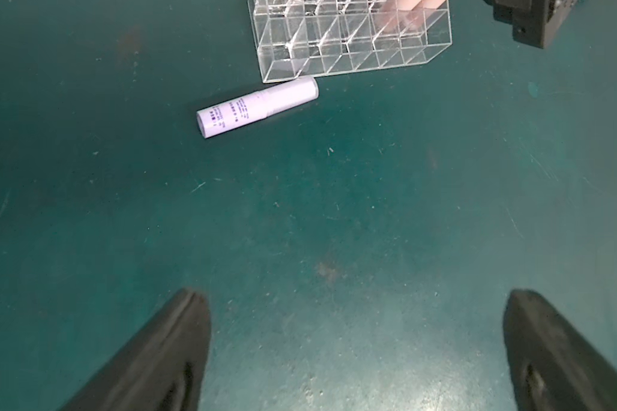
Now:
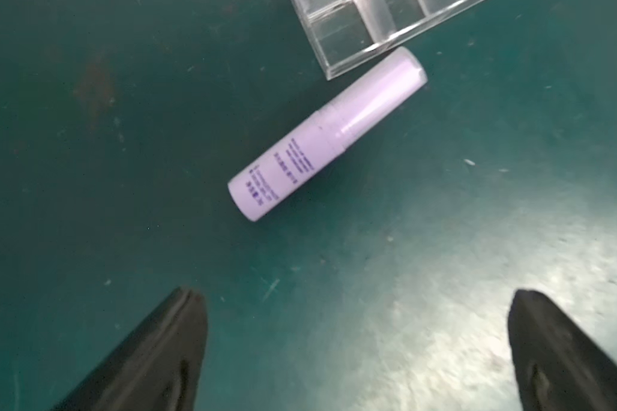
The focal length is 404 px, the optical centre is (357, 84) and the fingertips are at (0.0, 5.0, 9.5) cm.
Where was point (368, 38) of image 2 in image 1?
[290, 68]
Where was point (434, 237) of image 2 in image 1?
[302, 185]
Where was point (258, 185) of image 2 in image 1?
[217, 114]
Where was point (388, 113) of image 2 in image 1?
[294, 106]
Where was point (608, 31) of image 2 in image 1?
[412, 107]
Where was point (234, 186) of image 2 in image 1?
[202, 112]
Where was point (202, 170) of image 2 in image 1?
[178, 106]
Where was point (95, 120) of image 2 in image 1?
[122, 59]
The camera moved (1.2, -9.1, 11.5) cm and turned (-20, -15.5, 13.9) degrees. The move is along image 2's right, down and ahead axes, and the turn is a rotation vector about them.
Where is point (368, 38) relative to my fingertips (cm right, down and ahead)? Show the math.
Match in image 1: (290, 68)
Lens distortion: small
Without the rotation = (290, 68) rotated by (20, 15.5, -13.9) degrees = (379, -75)
Disparity in y = -75 − 38 = -113 px
Pixels from centre = -75 − 84 = -159 px
Depth = (focal length × move down − pixels from centre × move ahead) ÷ disparity = (404 × (-9.1) − (-159) × 11.5) ÷ (-113) = (-3676.4 − (-1828.5)) ÷ (-113) = -1847.9 ÷ (-113) = 16.4 cm
Right of the camera = (x − centre x) × depth ÷ focal length = (368 − 357) × 16.4 ÷ 404 = 0.4 cm
Down from the camera = (y − centre y) × depth ÷ focal length = (38 − 84) × 16.4 ÷ 404 = -1.9 cm
Offset = (right, down, depth) − fingertips = (0.4, -1.9, 16.4) − (0.0, 5.0, 9.5) = (0.4, -6.9, 6.9) cm
Between the fingers? no
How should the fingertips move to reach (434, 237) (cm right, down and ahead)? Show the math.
Match in image 1: (302, 185)
Lens distortion: small
Without the rotation = (302, 185) rotated by (20, 15.5, -13.9) degrees = (420, 39)
Disparity in y = 39 − 237 = -198 px
Pixels from centre = 39 − 84 = -45 px
Depth = (focal length × move down − pixels from centre × move ahead) ÷ disparity = (404 × (-9.1) − (-45) × 11.5) ÷ (-198) = (-3676.4 − (-517.5)) ÷ (-198) = -3158.9 ÷ (-198) = 16.0 cm
Right of the camera ≈ 3.0 cm
Down from the camera ≈ 5.7 cm
Offset = (right, down, depth) − fingertips = (3.0, 5.7, 16.0) − (0.0, 5.0, 9.5) = (3.0, 0.7, 6.5) cm
Between the fingers? no
